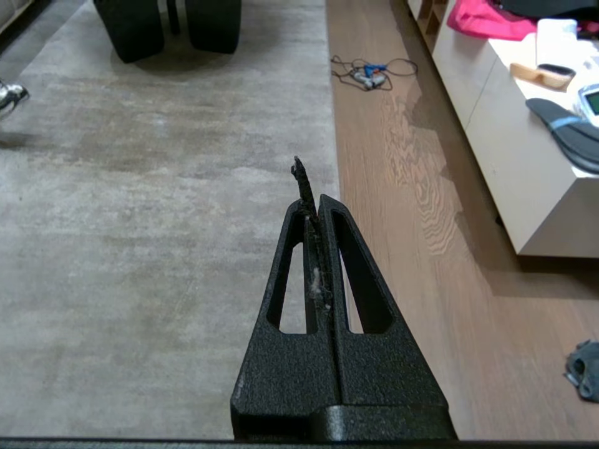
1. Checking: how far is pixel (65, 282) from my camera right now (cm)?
Approx. 109.0 centimetres.
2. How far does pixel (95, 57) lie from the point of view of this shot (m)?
Approx. 1.857 metres.
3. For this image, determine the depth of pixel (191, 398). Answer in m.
Approx. 0.919 metres.
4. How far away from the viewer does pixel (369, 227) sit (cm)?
Approx. 129.9 centimetres.
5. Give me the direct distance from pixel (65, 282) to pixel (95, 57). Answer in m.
Approx. 1.246 metres.
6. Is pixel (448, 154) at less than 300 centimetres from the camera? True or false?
True.
